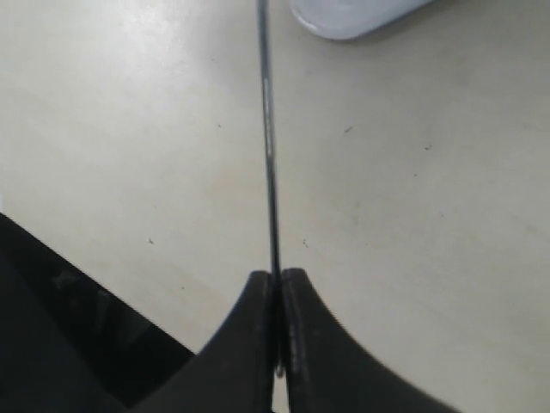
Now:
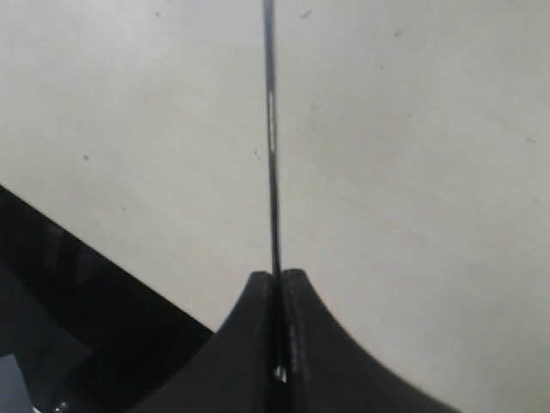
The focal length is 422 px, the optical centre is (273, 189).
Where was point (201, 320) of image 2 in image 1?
hidden
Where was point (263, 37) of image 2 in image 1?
[310, 146]
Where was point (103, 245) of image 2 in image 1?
[162, 321]
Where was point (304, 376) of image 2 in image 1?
on the gripper
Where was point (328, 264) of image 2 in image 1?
[373, 345]
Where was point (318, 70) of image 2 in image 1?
[359, 175]
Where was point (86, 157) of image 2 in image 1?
[150, 242]
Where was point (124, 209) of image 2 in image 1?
[183, 288]
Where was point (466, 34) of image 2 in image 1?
[488, 151]
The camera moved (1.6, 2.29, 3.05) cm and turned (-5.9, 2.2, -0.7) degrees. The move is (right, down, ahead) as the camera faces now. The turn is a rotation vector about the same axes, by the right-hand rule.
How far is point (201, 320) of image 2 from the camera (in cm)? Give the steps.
Match in image 1: hidden, so can't triangulate
Depth by eye ≈ 23.1 cm
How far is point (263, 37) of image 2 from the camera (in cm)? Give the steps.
Match in image 1: (310, 146)
Lens distortion: small
With the camera's turn undone = (310, 146) rotated by (5.9, -2.2, 0.7) degrees = (295, 102)
Shift in y = 102 - 37 = 65 px
Pixels from centre = 102 - 189 = -87 px
Depth = (focal length × move down - pixels from centre × move ahead) / shift = (422 × 2.29 - (-87) × 3.05) / 65 = (966.38 - (-265.35)) / 65 = 1231.73 / 65 = 18.9 cm
